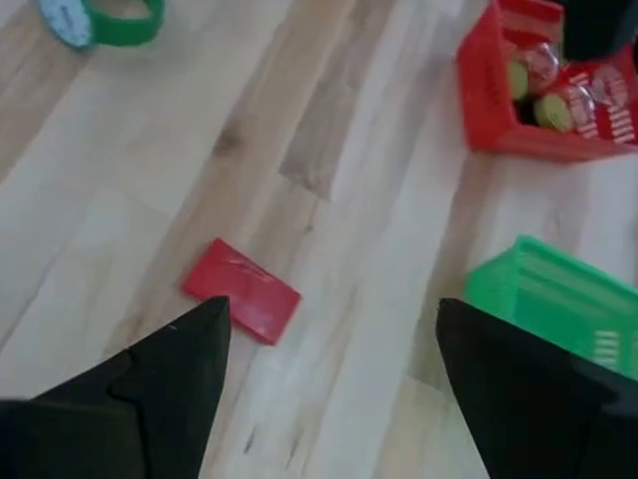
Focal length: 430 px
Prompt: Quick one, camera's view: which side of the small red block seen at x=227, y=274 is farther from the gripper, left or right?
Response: left

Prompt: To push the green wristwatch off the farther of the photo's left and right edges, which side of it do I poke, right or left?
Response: left

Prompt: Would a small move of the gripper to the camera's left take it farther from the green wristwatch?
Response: no

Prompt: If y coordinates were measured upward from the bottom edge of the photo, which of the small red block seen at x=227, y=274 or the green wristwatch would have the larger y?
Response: the green wristwatch

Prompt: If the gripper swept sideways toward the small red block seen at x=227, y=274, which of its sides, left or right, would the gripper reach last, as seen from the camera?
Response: left

